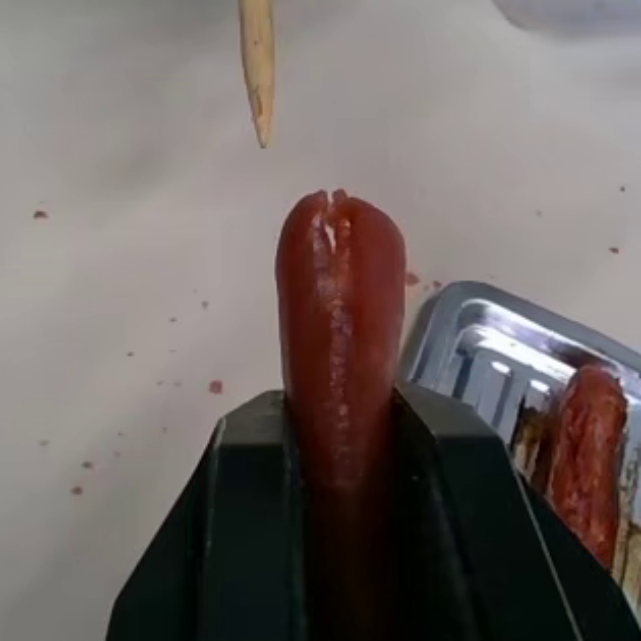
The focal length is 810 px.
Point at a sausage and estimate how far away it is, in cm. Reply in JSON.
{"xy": [591, 412], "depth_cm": 21.1}
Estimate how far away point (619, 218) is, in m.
0.282
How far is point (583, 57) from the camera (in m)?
0.333
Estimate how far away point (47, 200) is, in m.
0.231
